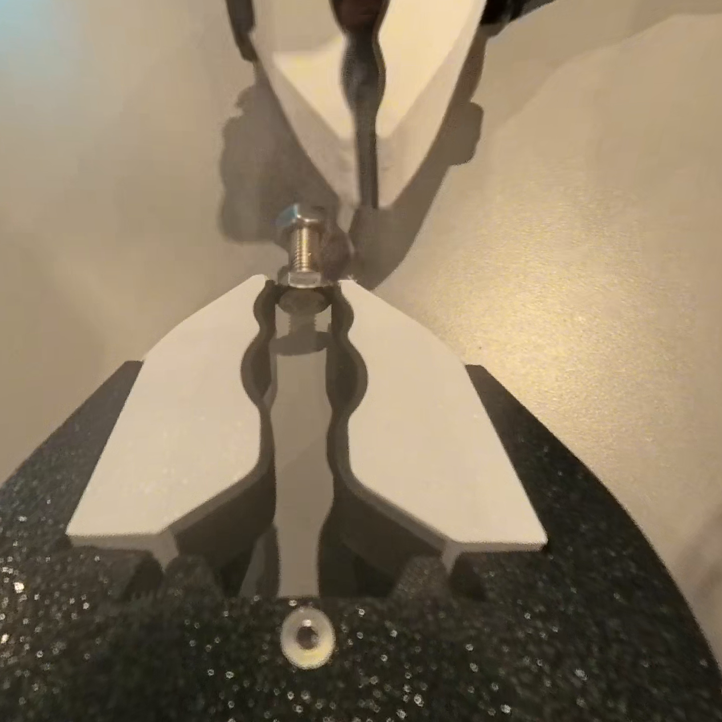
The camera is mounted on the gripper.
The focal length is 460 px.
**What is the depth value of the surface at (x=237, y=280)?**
168mm.

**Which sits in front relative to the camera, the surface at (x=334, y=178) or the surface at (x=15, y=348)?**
The surface at (x=334, y=178).

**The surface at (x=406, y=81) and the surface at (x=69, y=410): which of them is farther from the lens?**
The surface at (x=69, y=410).

